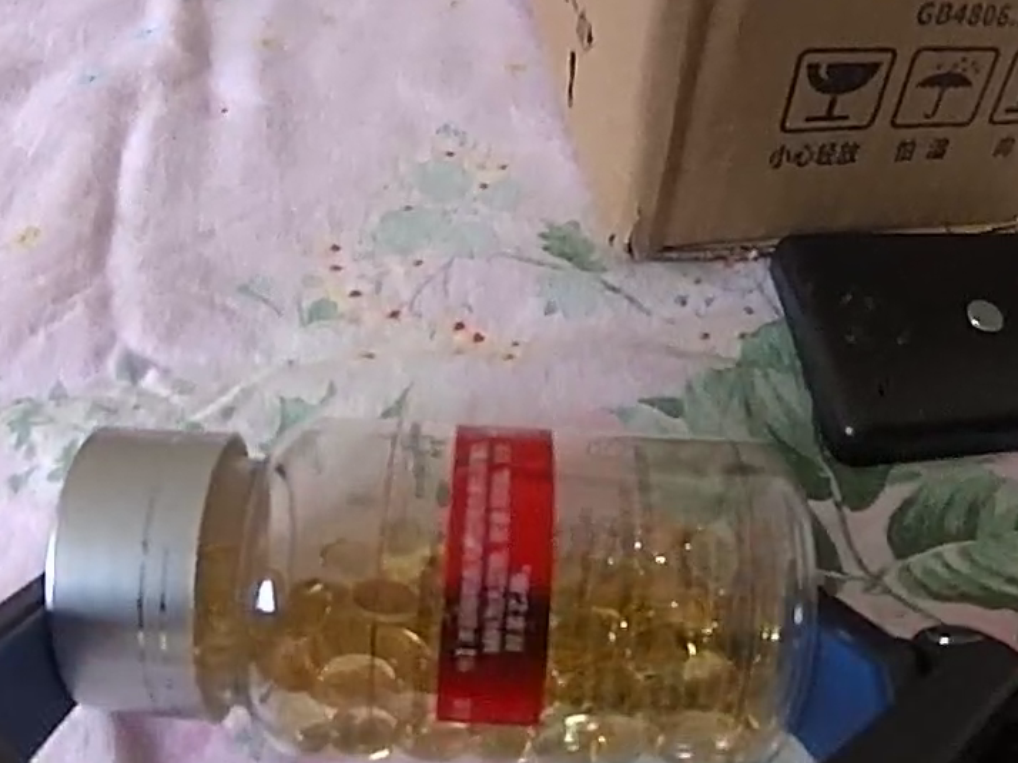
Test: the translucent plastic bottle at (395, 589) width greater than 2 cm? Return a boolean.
True
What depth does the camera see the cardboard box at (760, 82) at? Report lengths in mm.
177
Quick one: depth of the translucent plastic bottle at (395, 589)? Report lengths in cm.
11.4
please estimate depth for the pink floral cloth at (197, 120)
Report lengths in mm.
240
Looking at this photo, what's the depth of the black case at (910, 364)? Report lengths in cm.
18.2
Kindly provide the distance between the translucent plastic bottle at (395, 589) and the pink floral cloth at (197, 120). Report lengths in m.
0.155
